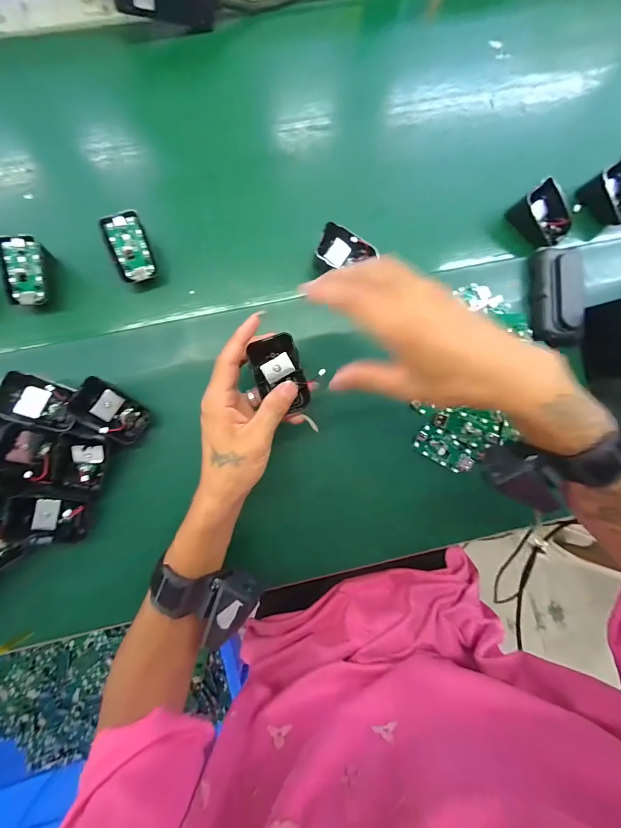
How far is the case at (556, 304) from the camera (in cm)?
36.4
